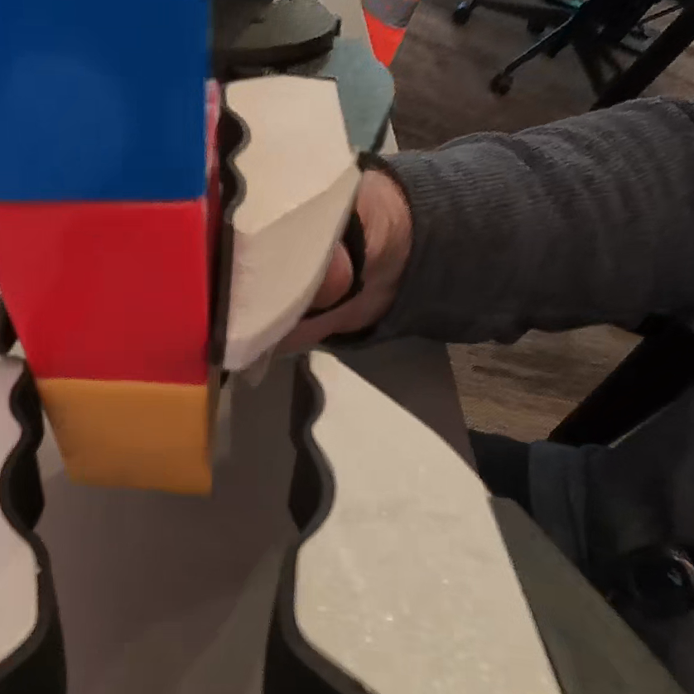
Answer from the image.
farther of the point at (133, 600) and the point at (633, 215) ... The point at (633, 215).
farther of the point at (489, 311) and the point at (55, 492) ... The point at (489, 311).
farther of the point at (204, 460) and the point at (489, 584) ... The point at (204, 460).
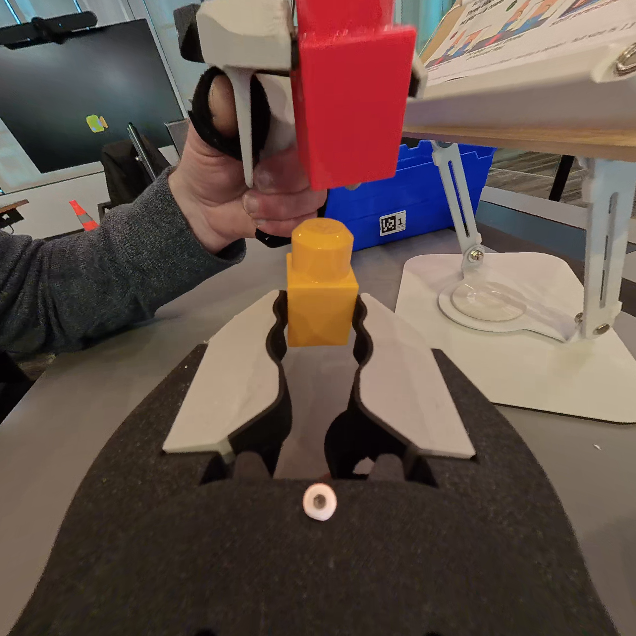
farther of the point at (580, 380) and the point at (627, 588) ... The point at (580, 380).
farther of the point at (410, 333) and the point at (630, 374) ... The point at (630, 374).
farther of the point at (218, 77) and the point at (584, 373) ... The point at (584, 373).
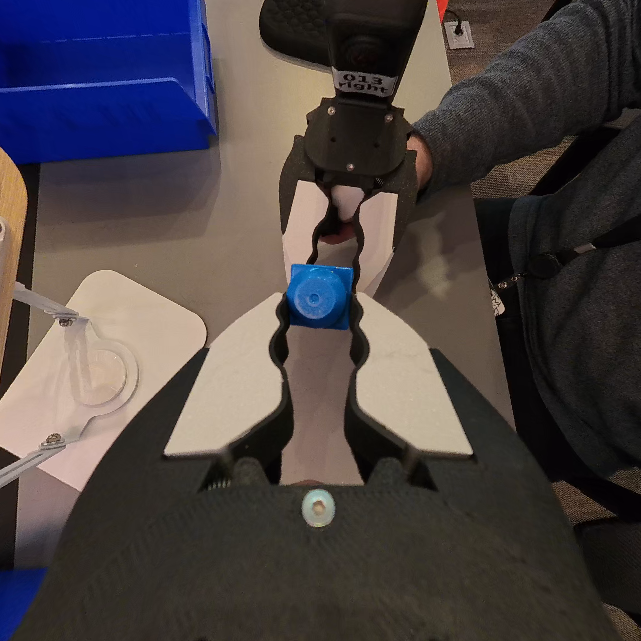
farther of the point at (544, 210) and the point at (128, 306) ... The point at (544, 210).
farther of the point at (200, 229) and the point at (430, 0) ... The point at (430, 0).
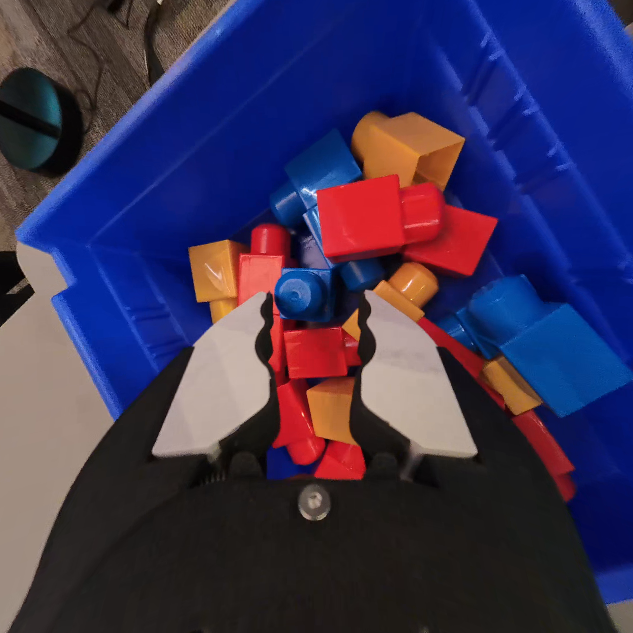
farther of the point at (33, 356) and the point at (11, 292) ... The point at (11, 292).
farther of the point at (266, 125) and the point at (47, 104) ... The point at (47, 104).
